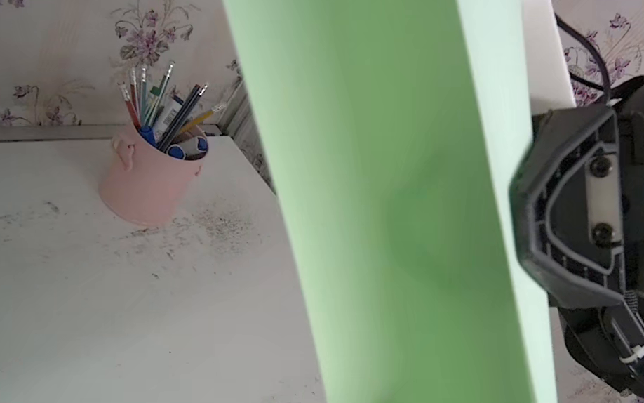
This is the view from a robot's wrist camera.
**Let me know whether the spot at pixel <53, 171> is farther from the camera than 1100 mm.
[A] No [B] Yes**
A

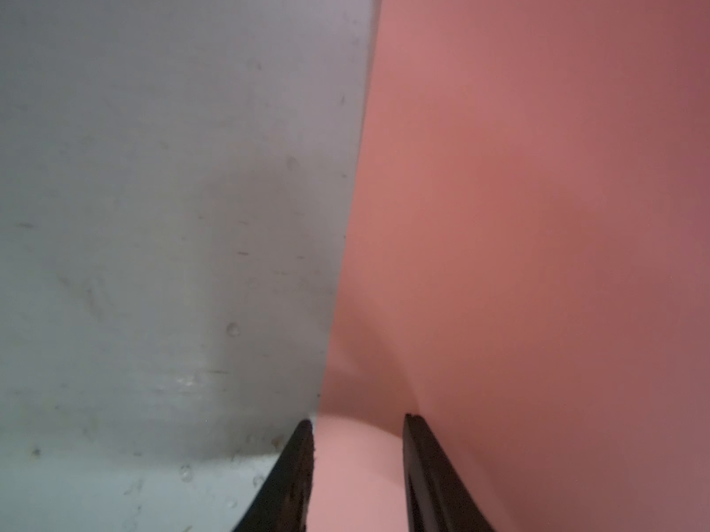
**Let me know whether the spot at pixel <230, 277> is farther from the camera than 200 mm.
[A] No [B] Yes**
A

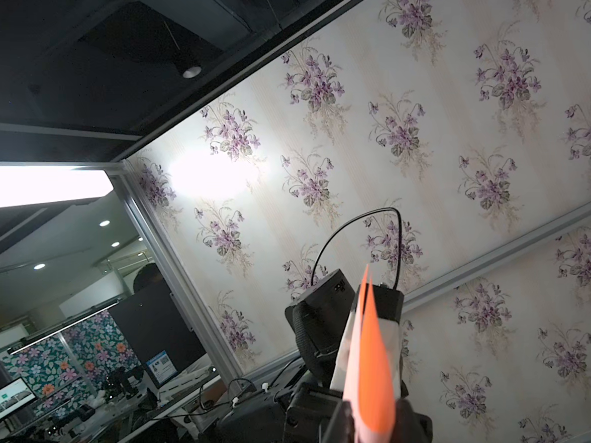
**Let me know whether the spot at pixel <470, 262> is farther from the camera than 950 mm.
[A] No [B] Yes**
A

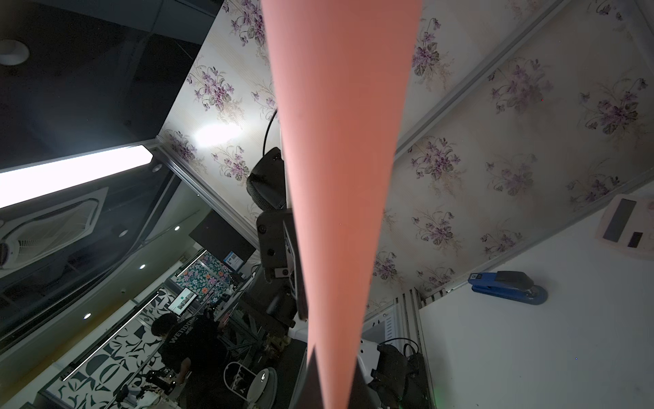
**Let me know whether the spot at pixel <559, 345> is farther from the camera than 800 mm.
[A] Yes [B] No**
B

